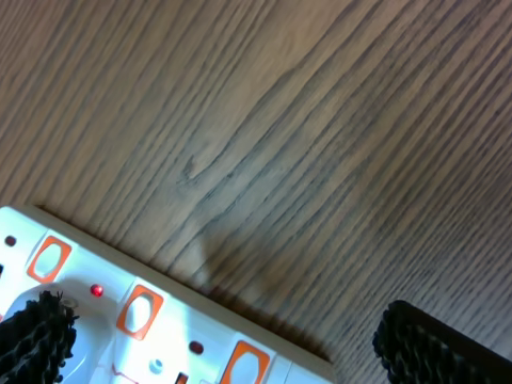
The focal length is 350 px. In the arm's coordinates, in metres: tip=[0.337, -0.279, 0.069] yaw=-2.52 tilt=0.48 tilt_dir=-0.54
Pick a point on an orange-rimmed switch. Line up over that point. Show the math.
Orange-rimmed switch: pixel (144, 302)
Spot straight below the gripper: (265, 262)
Offset right in the image ≈ -0.053 m
Offset up in the image ≈ -0.017 m
Image right, in the arm's axes = (cos(yaw), sin(yaw)) = (cos(-2.52), sin(-2.52)) = (-0.813, -0.582)
Image up, in the arm's axes = (-sin(yaw), cos(yaw)) = (0.582, -0.813)
Move = offset right × image right + offset up × image up = -0.053 × (-0.813, -0.582) + (-0.017) × (0.582, -0.813) = (0.033, 0.045) m
Goal = tip + move = (0.337, -0.279) + (0.033, 0.045) = (0.370, -0.234) m
Distance to move = √(0.033² + 0.045²) = 0.056 m
Lined up before the move (within 0.02 m)? 0.056 ≥ 0.02, so no
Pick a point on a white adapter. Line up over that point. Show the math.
White adapter: pixel (161, 336)
Spot straight below the gripper: (265, 262)
Offset right in the image ≈ -0.044 m
Offset up in the image ≈ -0.032 m
Image right, in the arm's axes = (cos(yaw), sin(yaw)) = (cos(-2.52), sin(-2.52)) = (-0.813, -0.582)
Image up, in the arm's axes = (-sin(yaw), cos(yaw)) = (0.582, -0.813)
Move = offset right × image right + offset up × image up = -0.044 × (-0.813, -0.582) + (-0.032) × (0.582, -0.813) = (0.017, 0.052) m
Goal = tip + move = (0.337, -0.279) + (0.017, 0.052) = (0.354, -0.227) m
Distance to move = √(0.017² + 0.052²) = 0.055 m
Lined up before the move (within 0.02 m)? 0.055 ≥ 0.02, so no
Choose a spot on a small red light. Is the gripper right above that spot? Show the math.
Small red light: pixel (97, 288)
Spot straight below the gripper: (265, 262)
Offset right in the image ≈ -0.077 m
Offset up in the image ≈ -0.011 m
Image right, in the arm's axes = (cos(yaw), sin(yaw)) = (cos(-2.52), sin(-2.52)) = (-0.813, -0.582)
Image up, in the arm's axes = (-sin(yaw), cos(yaw)) = (0.582, -0.813)
Move = offset right × image right + offset up × image up = -0.077 × (-0.813, -0.582) + (-0.011) × (0.582, -0.813) = (0.056, 0.054) m
Goal = tip + move = (0.337, -0.279) + (0.056, 0.054) = (0.393, -0.225) m
Distance to move = √(0.056² + 0.054²) = 0.078 m
Lined up (within 0.02 m)? 0.078 ≥ 0.02, so no
